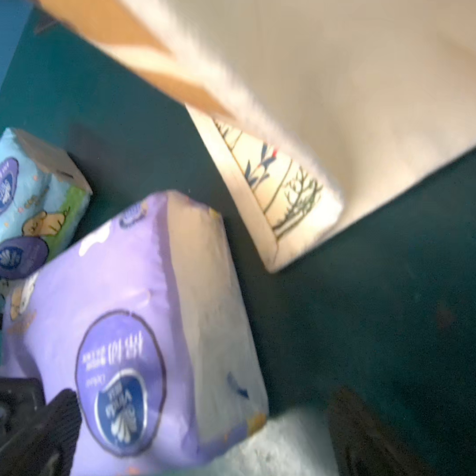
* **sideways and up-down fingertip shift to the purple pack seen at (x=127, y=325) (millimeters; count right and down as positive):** -27, -11
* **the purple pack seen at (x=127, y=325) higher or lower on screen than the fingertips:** higher
